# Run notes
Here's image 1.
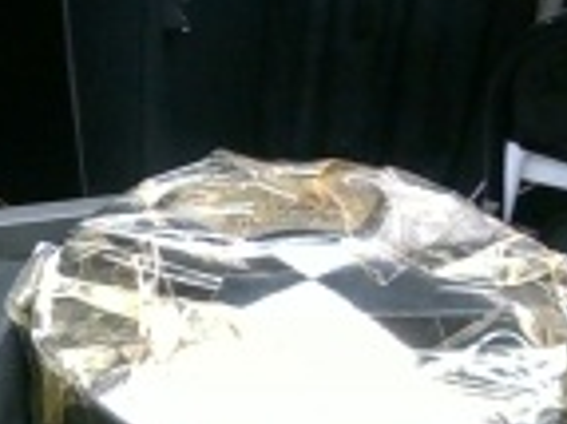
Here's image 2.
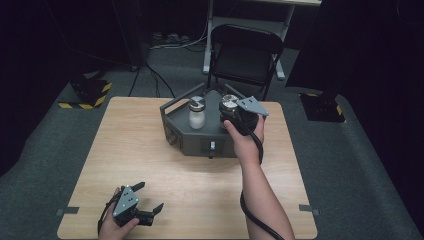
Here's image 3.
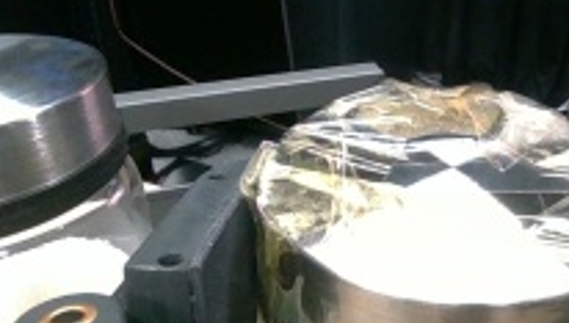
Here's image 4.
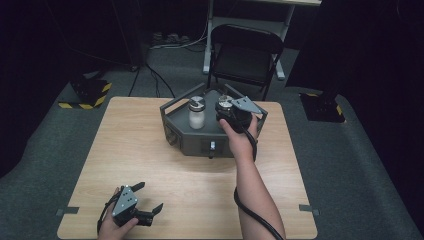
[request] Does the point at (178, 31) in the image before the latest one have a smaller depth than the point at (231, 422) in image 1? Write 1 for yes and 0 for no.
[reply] 0
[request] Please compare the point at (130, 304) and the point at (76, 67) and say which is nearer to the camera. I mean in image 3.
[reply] point at (130, 304)
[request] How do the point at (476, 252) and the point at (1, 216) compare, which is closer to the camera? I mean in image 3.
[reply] point at (476, 252)
